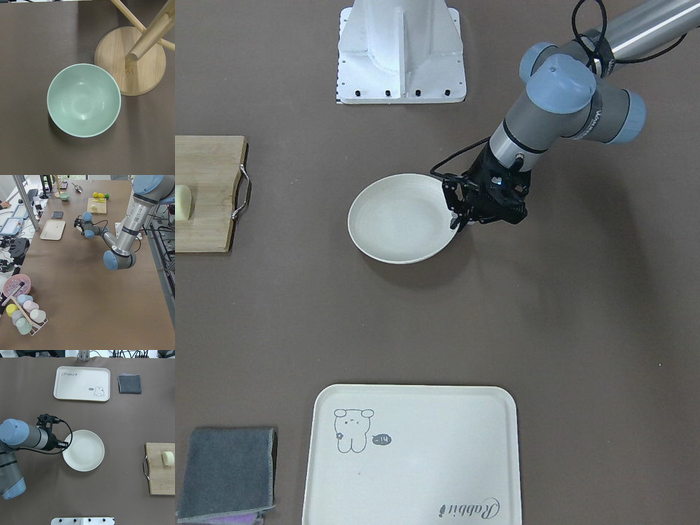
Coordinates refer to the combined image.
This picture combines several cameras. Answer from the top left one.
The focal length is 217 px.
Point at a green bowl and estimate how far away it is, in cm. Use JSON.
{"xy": [84, 100], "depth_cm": 44.0}
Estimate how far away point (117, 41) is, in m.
0.47
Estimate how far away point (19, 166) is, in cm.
42.3
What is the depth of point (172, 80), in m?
0.46
